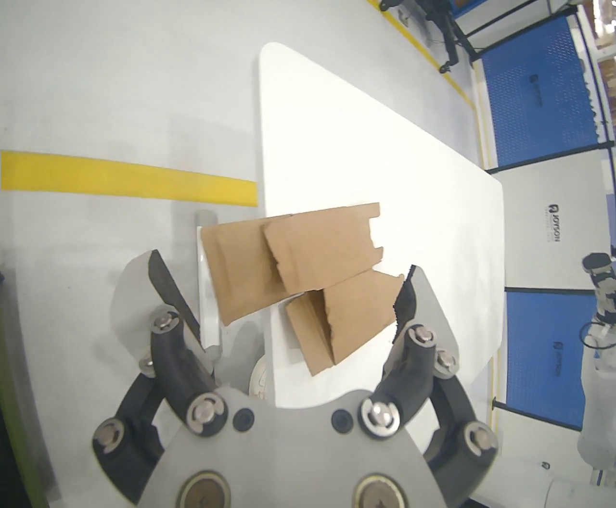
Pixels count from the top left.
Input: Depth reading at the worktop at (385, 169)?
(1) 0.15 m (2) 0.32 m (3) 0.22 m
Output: (2)
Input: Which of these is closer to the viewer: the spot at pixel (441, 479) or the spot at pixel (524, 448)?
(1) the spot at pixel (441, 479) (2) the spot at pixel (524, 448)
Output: (1)
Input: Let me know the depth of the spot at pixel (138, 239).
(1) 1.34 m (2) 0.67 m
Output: (2)
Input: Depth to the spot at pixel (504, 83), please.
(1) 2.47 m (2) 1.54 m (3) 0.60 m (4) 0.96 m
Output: (1)
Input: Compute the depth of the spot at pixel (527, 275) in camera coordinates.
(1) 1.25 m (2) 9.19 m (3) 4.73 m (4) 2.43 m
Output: (4)
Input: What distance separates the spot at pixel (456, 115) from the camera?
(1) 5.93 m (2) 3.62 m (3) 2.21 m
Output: (3)
